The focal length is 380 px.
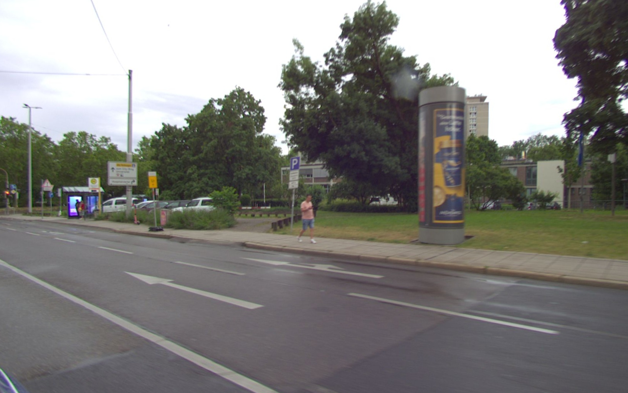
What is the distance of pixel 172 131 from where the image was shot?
61170mm

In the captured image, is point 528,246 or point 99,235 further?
point 99,235

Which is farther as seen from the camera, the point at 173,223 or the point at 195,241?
the point at 173,223

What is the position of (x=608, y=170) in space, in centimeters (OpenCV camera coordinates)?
(3320, -285, 4295)

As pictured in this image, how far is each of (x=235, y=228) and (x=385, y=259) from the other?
11289mm

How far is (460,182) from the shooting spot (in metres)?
11.8

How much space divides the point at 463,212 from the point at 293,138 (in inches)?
592

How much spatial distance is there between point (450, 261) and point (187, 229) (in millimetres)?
15715

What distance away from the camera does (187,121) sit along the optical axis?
6423 centimetres

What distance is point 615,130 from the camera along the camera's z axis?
18.3m

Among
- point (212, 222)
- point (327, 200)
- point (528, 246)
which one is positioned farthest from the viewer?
point (327, 200)

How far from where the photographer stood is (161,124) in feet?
198

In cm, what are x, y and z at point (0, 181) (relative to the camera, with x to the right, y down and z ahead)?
(-5036, -240, 6202)

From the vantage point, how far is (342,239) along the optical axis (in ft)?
44.5

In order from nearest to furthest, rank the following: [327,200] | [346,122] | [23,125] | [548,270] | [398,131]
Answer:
[548,270]
[346,122]
[398,131]
[327,200]
[23,125]

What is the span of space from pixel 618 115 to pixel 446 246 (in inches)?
536

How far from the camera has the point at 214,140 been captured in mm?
55388

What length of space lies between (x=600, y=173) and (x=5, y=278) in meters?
53.6

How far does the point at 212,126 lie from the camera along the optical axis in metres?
56.8

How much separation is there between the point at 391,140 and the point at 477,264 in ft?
61.6

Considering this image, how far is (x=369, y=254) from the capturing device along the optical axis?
10421 mm

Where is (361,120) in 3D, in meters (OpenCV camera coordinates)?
(2.91, -4.45, 23.23)

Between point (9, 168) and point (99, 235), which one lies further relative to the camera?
point (9, 168)
